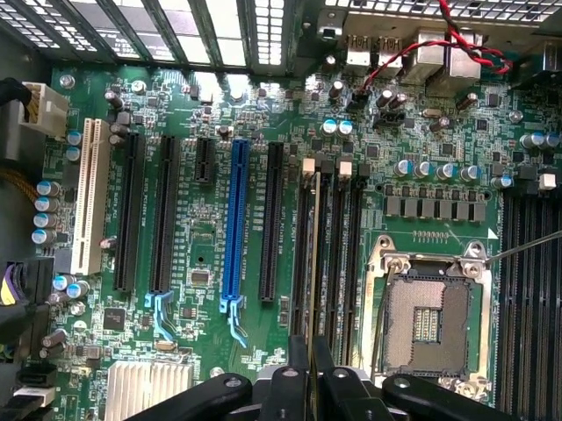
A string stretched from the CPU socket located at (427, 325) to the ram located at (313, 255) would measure eight centimetres.
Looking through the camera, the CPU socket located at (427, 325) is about twenty centimetres away.
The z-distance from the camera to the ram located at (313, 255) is twenty centimetres.
